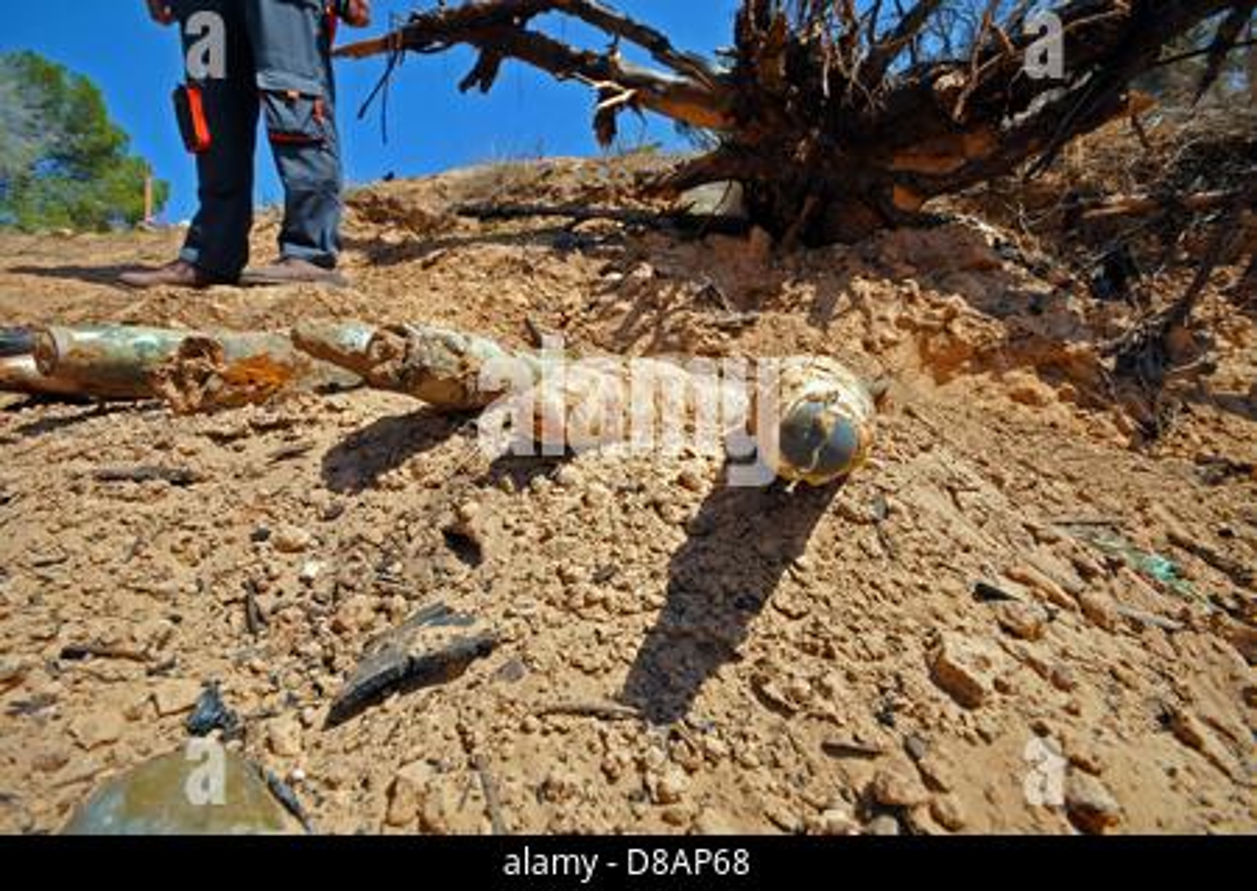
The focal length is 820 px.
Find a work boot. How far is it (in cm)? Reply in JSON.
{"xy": [171, 277], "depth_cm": 193.3}
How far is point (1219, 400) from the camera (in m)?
1.651
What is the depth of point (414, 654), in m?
0.903
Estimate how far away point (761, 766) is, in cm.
81.9
